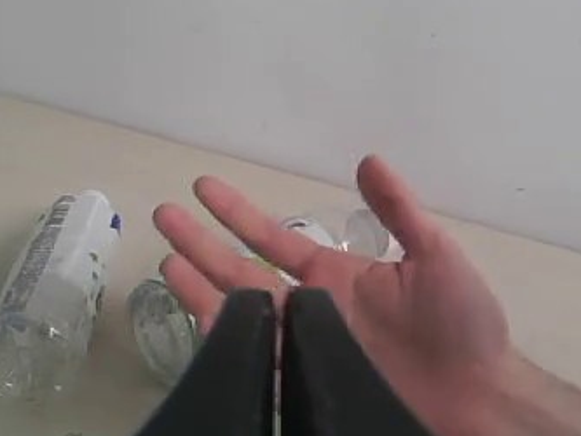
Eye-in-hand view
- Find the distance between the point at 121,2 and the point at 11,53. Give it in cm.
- 17.0 centimetres
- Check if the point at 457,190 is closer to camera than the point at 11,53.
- yes
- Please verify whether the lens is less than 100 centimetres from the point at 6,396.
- yes
